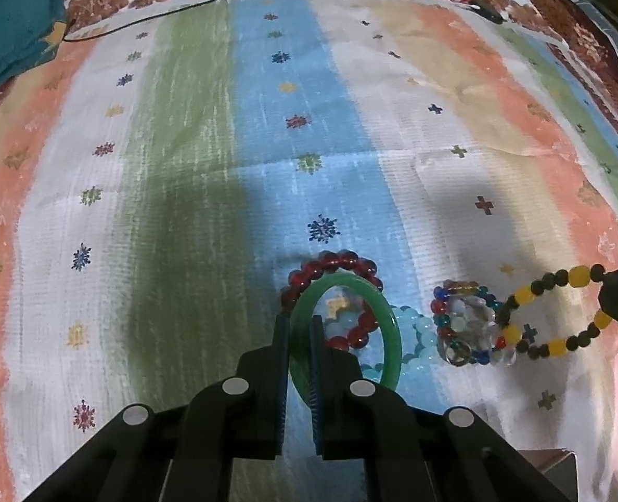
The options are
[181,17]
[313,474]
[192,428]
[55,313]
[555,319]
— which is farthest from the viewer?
[181,17]

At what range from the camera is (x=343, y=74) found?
31.2 centimetres

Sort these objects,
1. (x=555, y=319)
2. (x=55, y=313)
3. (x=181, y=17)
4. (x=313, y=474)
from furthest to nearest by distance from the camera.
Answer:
(x=181, y=17) → (x=555, y=319) → (x=55, y=313) → (x=313, y=474)

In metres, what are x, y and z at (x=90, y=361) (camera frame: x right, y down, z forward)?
(-0.147, 0.076, 0.170)

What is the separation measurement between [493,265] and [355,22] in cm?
38.7

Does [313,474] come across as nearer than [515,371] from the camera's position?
Yes

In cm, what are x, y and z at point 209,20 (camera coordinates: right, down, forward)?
(-14.2, -33.9, 36.2)

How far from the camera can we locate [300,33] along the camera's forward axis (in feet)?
1.146

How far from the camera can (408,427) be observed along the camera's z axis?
6.3cm

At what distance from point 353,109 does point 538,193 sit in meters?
0.208

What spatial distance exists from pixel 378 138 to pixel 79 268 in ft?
0.894

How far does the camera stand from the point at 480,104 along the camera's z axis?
314 mm

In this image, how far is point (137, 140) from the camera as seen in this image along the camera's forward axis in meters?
0.256

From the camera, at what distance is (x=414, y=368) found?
19.3 cm

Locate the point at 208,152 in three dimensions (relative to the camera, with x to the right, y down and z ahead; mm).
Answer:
(-86, -85, 255)

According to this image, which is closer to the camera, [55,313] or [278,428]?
[278,428]

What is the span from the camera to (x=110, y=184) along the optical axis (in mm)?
232

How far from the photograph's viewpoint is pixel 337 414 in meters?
0.073

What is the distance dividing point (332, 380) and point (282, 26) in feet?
1.435

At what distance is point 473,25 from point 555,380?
59.9 cm

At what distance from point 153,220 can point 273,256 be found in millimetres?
98

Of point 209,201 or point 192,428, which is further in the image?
point 209,201

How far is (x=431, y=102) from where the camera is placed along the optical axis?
0.301m
